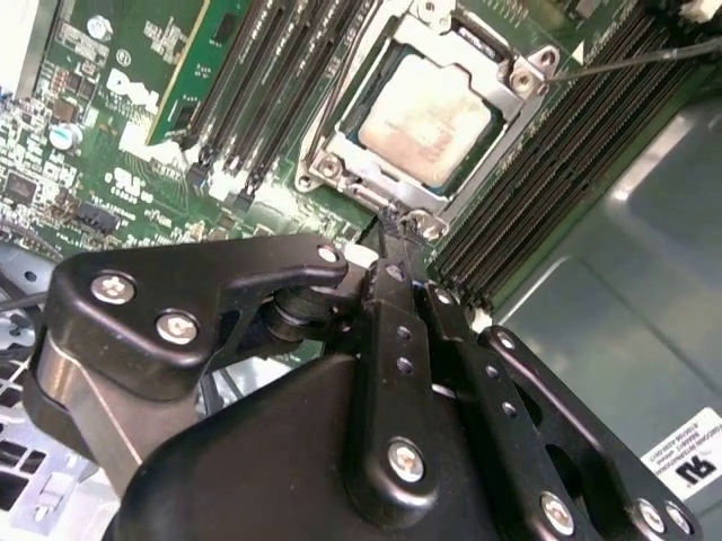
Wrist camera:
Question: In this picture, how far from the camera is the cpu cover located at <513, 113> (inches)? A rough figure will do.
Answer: 7 in.

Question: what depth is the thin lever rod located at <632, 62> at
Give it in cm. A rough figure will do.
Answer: 14 cm.

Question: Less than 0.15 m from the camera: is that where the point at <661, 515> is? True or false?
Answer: True.

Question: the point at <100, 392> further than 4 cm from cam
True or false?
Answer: True.

